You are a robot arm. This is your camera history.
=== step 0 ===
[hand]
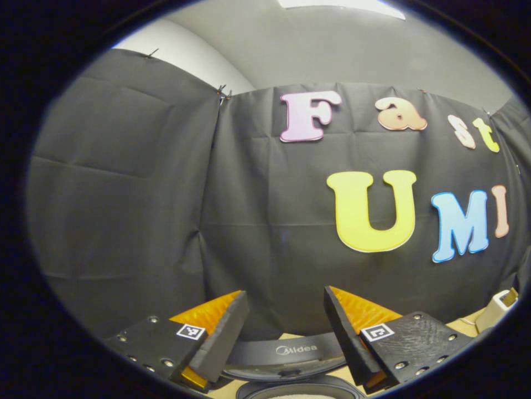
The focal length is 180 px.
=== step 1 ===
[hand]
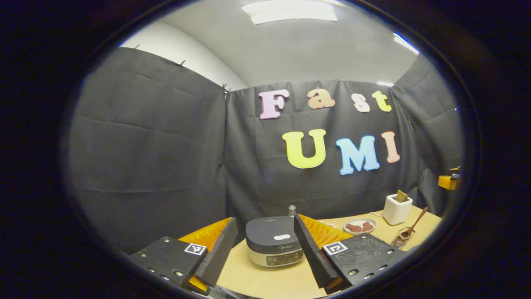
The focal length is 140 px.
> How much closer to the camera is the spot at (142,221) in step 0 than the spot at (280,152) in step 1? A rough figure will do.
52 centimeters
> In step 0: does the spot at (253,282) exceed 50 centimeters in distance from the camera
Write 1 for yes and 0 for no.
1
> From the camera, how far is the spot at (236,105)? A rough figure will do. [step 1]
approximately 127 centimeters
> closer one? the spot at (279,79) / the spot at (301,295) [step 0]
the spot at (301,295)
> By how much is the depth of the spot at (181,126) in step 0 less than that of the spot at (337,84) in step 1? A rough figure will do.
37 centimeters
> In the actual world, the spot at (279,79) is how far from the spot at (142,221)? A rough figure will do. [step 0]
approximately 265 centimeters
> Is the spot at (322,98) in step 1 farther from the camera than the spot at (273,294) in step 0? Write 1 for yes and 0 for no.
1
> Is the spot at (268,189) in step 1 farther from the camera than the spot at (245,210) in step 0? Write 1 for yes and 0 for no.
1
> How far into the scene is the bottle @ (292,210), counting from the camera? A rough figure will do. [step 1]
approximately 71 centimeters
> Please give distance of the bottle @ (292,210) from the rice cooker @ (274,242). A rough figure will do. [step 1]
approximately 44 centimeters
